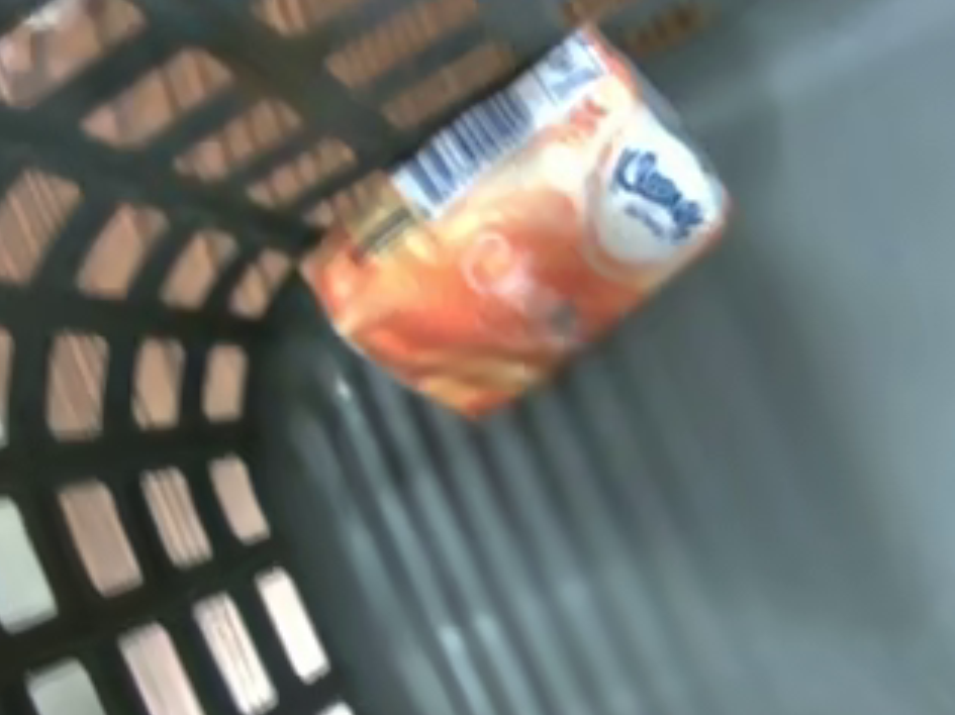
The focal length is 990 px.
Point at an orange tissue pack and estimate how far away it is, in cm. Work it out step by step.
Pixel: (553, 204)
Edge pixels: (370, 358), (669, 112)
Size in pixels = √((669 − 370)² + (358 − 112)²) = 387 px
Actual size ≈ 7.4 cm
Depth = focal length × actual size / size in pixels = 990 × 7.4 / 387 = 18.9 cm
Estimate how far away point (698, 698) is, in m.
0.237
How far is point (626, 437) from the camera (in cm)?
23.3
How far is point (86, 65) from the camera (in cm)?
13.6
